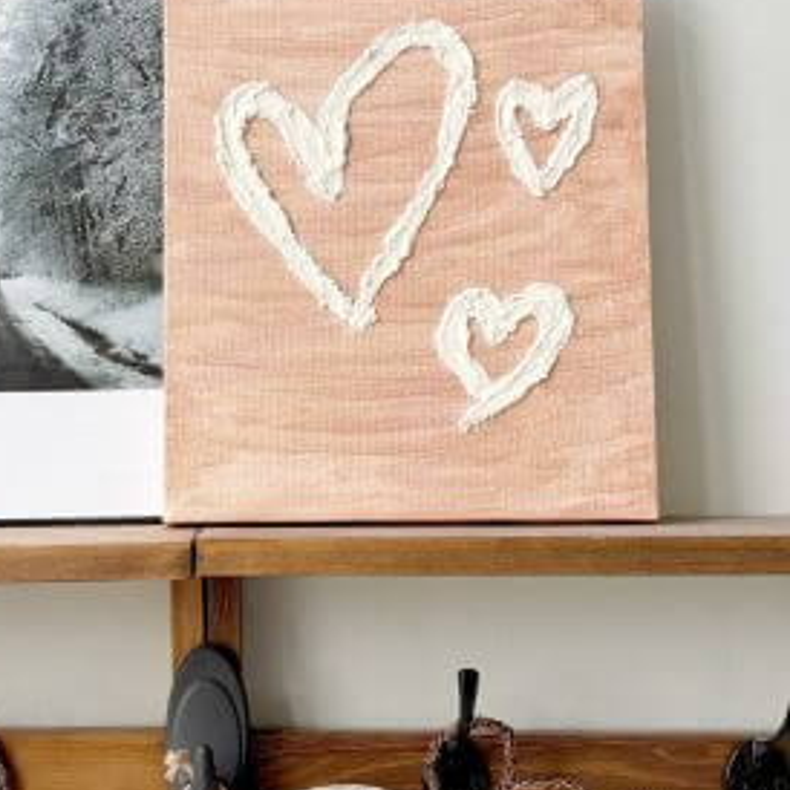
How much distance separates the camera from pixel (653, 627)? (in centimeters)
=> 109.1
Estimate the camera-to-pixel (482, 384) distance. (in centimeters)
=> 101.6
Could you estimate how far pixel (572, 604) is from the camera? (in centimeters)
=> 109.4
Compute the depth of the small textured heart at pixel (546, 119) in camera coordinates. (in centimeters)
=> 102.2
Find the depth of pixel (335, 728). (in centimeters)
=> 109.6
